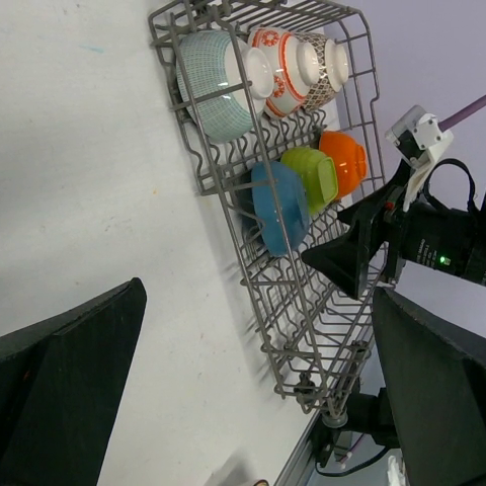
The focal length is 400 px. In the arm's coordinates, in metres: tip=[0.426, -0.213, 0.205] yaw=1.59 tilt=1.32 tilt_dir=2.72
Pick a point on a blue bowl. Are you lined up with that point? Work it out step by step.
Blue bowl: at (289, 186)
Where the gripper would land if lowered straight down: (7, 300)
Offset right in the picture: about 0.252 m
Offset up in the picture: about 0.141 m
Picture right, in the arm's axes = (cos(yaw), sin(yaw)) = (cos(1.59), sin(1.59)) = (-0.019, 1.000)
Picture up, in the arm's axes = (-sin(yaw), cos(yaw)) = (-1.000, -0.019)
Move = offset right * picture right + offset up * picture up = 0.252 * (-0.019, 1.000) + 0.141 * (-1.000, -0.019) = (-0.146, 0.249) m
Target = tip + move = (0.426, -0.213) + (-0.146, 0.249) = (0.280, 0.036) m
Distance to move = sqrt((-0.146)^2 + 0.249^2) = 0.289 m
Lined up (within 0.02 m)? 0.289 >= 0.02, so no
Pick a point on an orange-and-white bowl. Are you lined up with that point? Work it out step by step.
Orange-and-white bowl: at (293, 58)
Where the gripper would land if lowered straight down: (7, 300)
Offset right in the picture: about 0.242 m
Offset up in the picture: about 0.296 m
Picture right, in the arm's axes = (cos(yaw), sin(yaw)) = (cos(1.59), sin(1.59)) = (-0.019, 1.000)
Picture up, in the arm's axes = (-sin(yaw), cos(yaw)) = (-1.000, -0.019)
Move = offset right * picture right + offset up * picture up = 0.242 * (-0.019, 1.000) + 0.296 * (-1.000, -0.019) = (-0.301, 0.236) m
Target = tip + move = (0.426, -0.213) + (-0.301, 0.236) = (0.125, 0.023) m
Distance to move = sqrt((-0.301)^2 + 0.236^2) = 0.382 m
Lined up (within 0.02 m)? 0.382 >= 0.02, so no
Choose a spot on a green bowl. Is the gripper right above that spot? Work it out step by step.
Green bowl: at (313, 166)
Where the gripper would land if lowered straight down: (7, 300)
Offset right in the picture: about 0.329 m
Offset up in the picture: about 0.194 m
Picture right, in the arm's axes = (cos(yaw), sin(yaw)) = (cos(1.59), sin(1.59)) = (-0.019, 1.000)
Picture up, in the arm's axes = (-sin(yaw), cos(yaw)) = (-1.000, -0.019)
Move = offset right * picture right + offset up * picture up = 0.329 * (-0.019, 1.000) + 0.194 * (-1.000, -0.019) = (-0.200, 0.325) m
Target = tip + move = (0.426, -0.213) + (-0.200, 0.325) = (0.226, 0.112) m
Distance to move = sqrt((-0.200)^2 + 0.325^2) = 0.382 m
Lined up (within 0.02 m)? 0.382 >= 0.02, so no
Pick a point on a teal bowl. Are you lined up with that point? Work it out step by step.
Teal bowl: at (210, 61)
Where the gripper would land if lowered straight down: (7, 300)
Offset right in the picture: about 0.119 m
Offset up in the picture: about 0.223 m
Picture right, in the arm's axes = (cos(yaw), sin(yaw)) = (cos(1.59), sin(1.59)) = (-0.019, 1.000)
Picture up, in the arm's axes = (-sin(yaw), cos(yaw)) = (-1.000, -0.019)
Move = offset right * picture right + offset up * picture up = 0.119 * (-0.019, 1.000) + 0.223 * (-1.000, -0.019) = (-0.225, 0.115) m
Target = tip + move = (0.426, -0.213) + (-0.225, 0.115) = (0.201, -0.098) m
Distance to move = sqrt((-0.225)^2 + 0.115^2) = 0.253 m
Lined up (within 0.02 m)? 0.253 >= 0.02, so no
